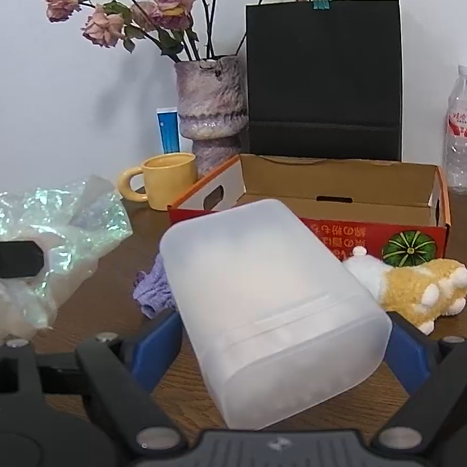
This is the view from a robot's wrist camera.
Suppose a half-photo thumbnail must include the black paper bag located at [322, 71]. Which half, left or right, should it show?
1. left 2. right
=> 2
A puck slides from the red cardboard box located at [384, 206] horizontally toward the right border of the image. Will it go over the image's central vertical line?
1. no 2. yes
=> 1
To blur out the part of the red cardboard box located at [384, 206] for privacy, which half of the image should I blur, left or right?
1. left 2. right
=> 2
